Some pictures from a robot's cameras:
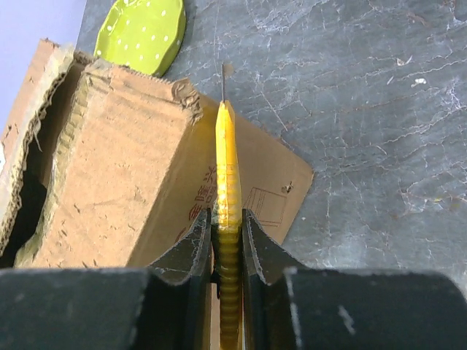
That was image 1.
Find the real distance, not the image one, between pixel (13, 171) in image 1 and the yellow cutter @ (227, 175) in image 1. Around 15.6 cm
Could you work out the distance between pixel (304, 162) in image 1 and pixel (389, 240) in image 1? Around 9.5 cm
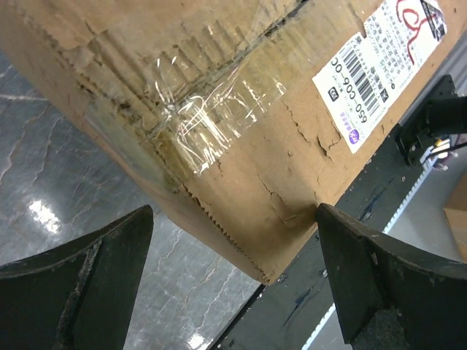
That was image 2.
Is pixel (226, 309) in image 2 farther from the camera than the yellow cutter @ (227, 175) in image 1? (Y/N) Y
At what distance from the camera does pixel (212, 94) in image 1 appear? Around 36.2 cm
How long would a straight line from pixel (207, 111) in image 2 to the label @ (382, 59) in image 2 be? Around 11.8 cm
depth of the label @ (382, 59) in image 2 Around 16.5 cm
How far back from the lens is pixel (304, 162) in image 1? Around 26.1 cm
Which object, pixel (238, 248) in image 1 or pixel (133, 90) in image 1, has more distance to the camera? Pixel (133, 90) in image 1
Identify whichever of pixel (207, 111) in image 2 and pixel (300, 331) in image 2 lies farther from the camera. Pixel (300, 331) in image 2
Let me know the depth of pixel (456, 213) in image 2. Around 53.7 cm
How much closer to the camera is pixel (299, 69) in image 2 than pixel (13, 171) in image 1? 4.8 cm
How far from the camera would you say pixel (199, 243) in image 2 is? Around 31.9 cm
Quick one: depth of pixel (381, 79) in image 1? Around 25.8 cm
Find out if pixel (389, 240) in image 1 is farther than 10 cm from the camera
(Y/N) Y
